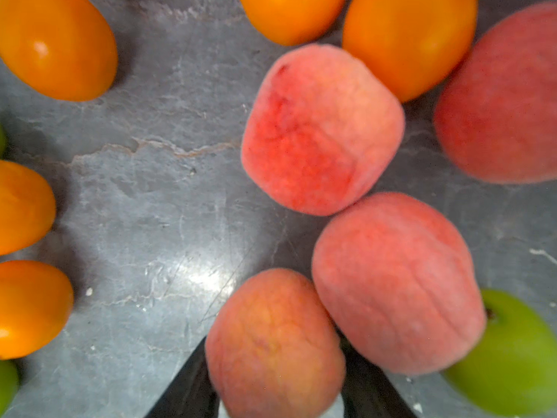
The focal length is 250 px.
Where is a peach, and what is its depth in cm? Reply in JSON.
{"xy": [325, 124], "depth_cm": 5.6}
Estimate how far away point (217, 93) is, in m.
0.10
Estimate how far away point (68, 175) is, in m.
0.11
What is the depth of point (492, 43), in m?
0.06
